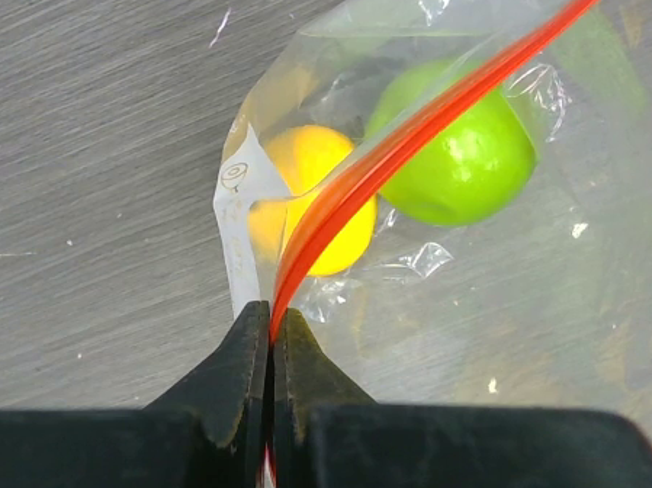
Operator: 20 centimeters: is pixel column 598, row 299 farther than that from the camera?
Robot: yes
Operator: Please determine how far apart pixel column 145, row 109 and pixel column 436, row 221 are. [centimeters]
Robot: around 18.4 centimeters
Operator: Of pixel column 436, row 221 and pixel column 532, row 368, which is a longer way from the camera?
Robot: pixel column 532, row 368
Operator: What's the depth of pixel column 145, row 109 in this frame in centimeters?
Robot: around 33.4 centimeters
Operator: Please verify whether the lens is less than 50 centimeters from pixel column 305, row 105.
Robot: yes
